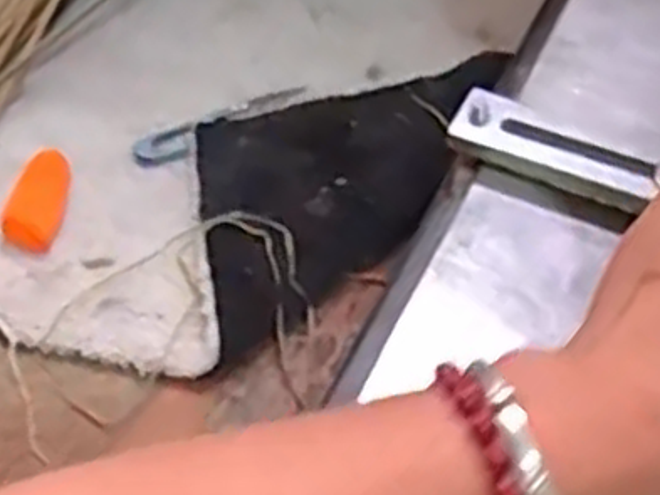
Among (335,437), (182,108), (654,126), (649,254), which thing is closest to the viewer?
(335,437)

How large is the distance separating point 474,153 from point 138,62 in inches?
9.50

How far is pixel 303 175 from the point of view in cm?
55.9

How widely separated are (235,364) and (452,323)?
124 millimetres

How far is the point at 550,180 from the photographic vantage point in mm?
468

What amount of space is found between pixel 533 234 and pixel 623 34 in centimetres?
13.6

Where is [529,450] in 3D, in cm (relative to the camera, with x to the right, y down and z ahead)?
(5.7, 5.8, 31.7)

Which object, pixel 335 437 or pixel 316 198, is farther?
pixel 316 198

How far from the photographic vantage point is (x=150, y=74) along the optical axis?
62.5 cm

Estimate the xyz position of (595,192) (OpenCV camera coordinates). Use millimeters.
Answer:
(112, -23, 464)

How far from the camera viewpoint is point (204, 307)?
1.685 feet

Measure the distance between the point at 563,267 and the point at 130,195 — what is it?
23.5 centimetres

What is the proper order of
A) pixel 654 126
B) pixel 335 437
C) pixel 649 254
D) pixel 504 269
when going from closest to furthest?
1. pixel 335 437
2. pixel 649 254
3. pixel 504 269
4. pixel 654 126

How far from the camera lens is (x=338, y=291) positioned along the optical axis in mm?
530

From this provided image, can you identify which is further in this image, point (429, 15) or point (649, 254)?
point (429, 15)

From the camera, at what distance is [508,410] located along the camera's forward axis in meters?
0.319

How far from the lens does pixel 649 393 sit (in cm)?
32.6

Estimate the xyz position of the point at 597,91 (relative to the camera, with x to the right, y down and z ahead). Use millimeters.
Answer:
(123, -72, 505)

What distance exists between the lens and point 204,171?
57.1cm

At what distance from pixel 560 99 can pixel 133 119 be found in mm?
236

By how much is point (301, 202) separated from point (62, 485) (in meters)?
0.264

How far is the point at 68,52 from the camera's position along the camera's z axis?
63.1 cm

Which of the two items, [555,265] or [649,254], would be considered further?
[555,265]
